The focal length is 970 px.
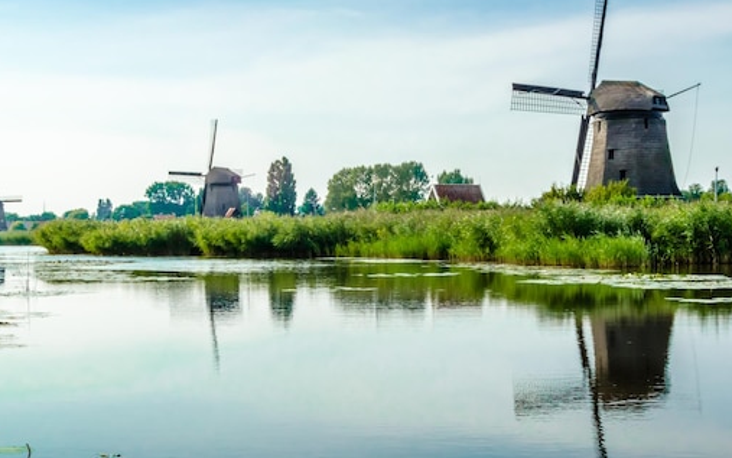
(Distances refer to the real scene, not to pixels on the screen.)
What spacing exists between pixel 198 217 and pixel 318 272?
70.6ft

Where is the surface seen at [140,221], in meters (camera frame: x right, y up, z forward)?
(-10.74, 0.34, 46.37)

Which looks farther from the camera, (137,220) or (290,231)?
(137,220)

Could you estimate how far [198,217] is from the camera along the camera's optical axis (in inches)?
1851

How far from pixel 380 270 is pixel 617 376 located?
1797 cm

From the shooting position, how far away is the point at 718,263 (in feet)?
80.3

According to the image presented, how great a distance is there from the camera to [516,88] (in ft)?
136

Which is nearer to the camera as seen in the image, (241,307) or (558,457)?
(558,457)

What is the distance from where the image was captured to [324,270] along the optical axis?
27425 mm

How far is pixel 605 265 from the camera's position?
2543cm

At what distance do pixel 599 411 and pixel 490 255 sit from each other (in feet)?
76.4

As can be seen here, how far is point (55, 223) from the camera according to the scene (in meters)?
51.0

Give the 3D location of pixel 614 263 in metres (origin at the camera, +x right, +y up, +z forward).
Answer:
(6.44, -0.90, 25.33)

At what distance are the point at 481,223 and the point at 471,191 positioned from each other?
36.0 meters

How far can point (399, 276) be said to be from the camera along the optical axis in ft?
77.3

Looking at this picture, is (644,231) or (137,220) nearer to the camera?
(644,231)

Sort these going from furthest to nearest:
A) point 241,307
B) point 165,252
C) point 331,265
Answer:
point 165,252
point 331,265
point 241,307

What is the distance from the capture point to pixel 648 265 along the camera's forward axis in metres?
24.5

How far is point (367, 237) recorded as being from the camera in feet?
121

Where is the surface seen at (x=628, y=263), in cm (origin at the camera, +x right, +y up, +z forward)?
(676, -89, 2514)

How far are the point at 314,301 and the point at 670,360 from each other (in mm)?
8278

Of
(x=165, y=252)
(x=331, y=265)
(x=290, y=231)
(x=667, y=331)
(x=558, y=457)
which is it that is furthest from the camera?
(x=165, y=252)

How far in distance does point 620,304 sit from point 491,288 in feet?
14.1
